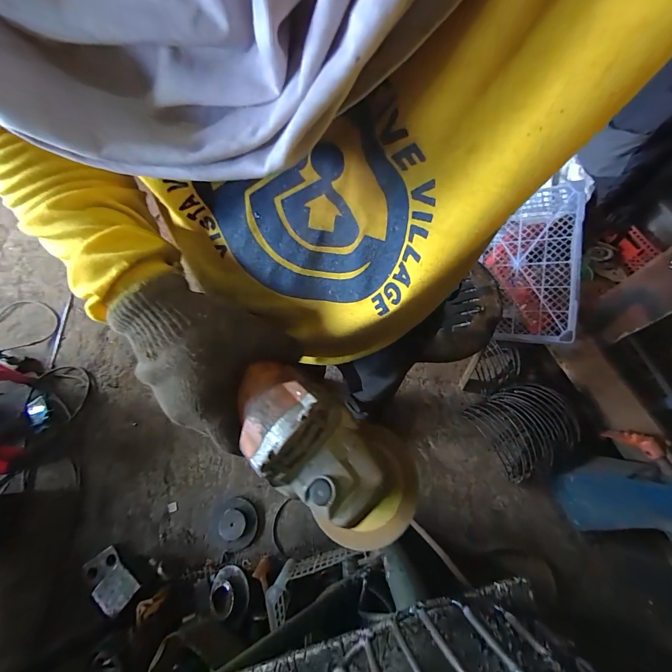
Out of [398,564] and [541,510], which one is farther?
[541,510]

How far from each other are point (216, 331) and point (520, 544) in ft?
3.85

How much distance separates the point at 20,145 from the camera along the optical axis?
0.23m

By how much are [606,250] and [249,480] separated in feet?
4.71

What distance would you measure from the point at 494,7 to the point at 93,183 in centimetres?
27.0

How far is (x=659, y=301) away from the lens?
2.583 feet

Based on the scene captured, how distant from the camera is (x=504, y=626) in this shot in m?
0.23

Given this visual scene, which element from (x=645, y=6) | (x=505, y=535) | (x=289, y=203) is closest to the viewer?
(x=645, y=6)

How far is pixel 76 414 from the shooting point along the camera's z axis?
1.18 meters

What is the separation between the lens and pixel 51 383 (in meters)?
1.22

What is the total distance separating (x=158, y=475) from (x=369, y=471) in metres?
1.12

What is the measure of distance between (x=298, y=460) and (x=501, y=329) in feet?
2.90

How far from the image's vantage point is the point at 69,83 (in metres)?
0.14

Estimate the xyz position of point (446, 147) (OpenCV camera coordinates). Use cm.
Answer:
(4.8, -8.2, 14.5)

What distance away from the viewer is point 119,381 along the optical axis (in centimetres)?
124.0

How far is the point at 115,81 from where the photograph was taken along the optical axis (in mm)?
152

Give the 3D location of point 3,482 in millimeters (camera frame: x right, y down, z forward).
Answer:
(-1073, 472, 1084)

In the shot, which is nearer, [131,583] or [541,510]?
[131,583]

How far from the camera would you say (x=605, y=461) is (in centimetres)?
93.9

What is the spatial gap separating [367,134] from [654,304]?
984mm

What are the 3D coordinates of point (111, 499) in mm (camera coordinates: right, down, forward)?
(-705, 513, 1056)

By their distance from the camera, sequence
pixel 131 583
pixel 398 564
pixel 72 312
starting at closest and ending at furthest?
pixel 398 564 → pixel 131 583 → pixel 72 312

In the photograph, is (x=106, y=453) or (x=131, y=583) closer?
(x=131, y=583)
